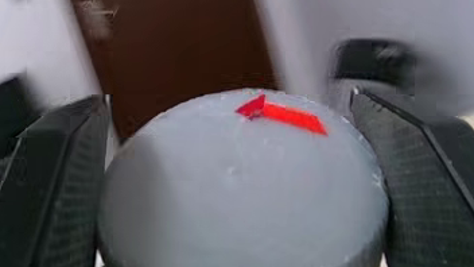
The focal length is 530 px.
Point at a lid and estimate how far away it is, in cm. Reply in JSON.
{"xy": [244, 213], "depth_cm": 8.1}
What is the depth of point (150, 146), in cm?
9.6
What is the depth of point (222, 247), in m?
0.077
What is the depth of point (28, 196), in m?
0.066
